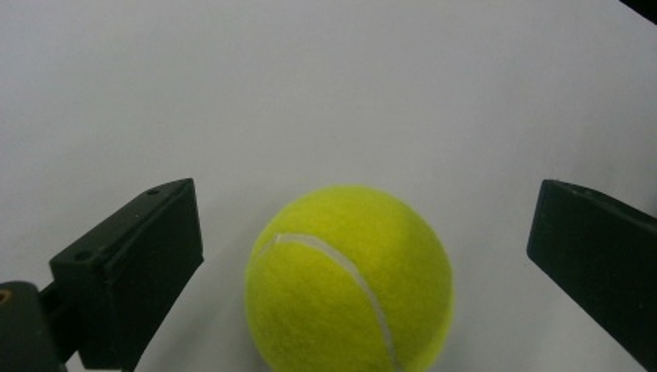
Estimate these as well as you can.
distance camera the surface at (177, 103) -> Roughly 0.158 m.
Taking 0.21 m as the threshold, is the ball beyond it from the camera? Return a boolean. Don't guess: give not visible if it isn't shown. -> False
